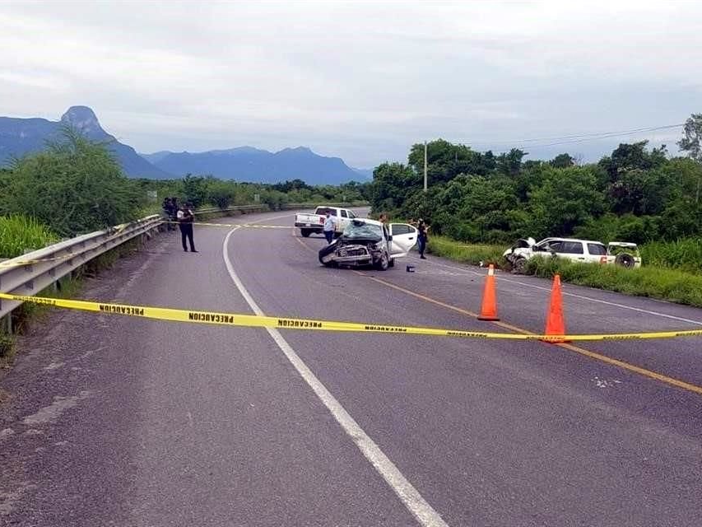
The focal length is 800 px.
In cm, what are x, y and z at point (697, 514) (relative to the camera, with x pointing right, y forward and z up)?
(208, 479, -151)

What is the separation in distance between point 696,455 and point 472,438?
1644 mm

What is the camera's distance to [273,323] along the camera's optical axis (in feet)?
29.8

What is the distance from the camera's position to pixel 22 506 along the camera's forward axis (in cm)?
471

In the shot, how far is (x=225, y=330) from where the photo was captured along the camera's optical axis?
10692mm

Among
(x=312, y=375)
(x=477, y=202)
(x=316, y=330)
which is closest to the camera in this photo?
(x=312, y=375)

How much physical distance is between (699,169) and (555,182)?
14558 millimetres

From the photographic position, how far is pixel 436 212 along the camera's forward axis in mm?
59734

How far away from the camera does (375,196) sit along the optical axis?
75.4 m

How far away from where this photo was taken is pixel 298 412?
22.2 feet

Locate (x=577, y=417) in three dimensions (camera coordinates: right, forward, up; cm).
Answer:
(195, 687, -133)

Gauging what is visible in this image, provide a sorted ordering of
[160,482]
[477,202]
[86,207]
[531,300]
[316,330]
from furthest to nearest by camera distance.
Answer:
[477,202] → [86,207] → [531,300] → [316,330] → [160,482]

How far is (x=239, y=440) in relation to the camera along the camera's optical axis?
235 inches

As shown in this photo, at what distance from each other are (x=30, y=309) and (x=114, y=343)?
1771 millimetres

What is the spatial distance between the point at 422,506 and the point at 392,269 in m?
19.6

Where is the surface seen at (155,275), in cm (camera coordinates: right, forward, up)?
(-453, 1846, -28)

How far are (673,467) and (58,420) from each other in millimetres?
4718

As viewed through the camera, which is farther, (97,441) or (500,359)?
(500,359)

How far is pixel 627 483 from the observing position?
527cm

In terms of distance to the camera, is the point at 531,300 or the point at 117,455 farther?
the point at 531,300

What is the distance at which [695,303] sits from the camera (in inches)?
724

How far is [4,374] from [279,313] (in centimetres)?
515
